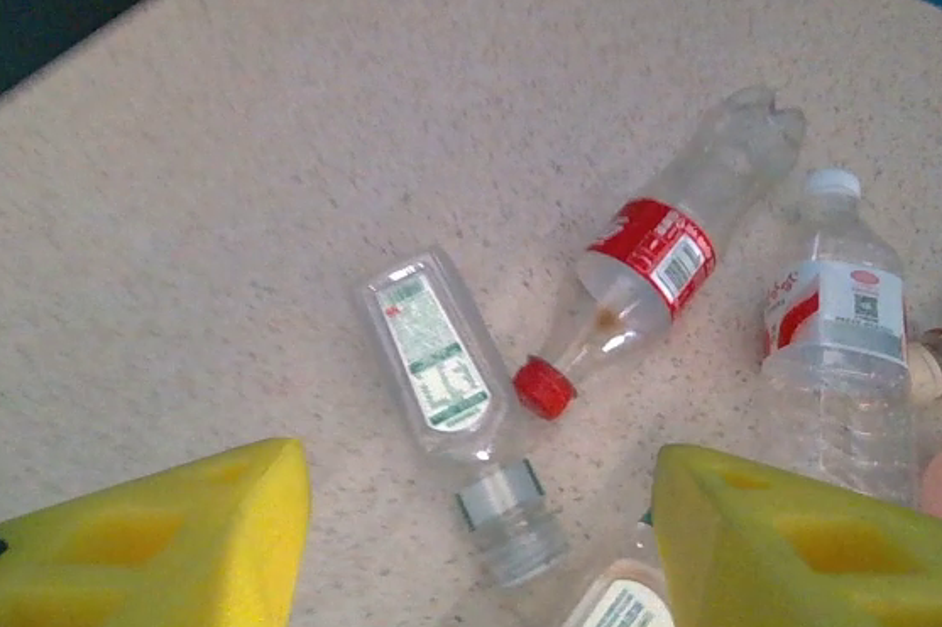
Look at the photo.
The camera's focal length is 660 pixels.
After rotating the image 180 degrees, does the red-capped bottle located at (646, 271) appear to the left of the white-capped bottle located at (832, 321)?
No.
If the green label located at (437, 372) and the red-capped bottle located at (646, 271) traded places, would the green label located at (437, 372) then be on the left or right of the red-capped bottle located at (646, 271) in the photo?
Right.
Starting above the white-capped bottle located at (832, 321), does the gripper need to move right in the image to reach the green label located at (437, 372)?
No.
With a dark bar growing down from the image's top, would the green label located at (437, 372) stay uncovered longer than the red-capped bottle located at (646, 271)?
Yes.
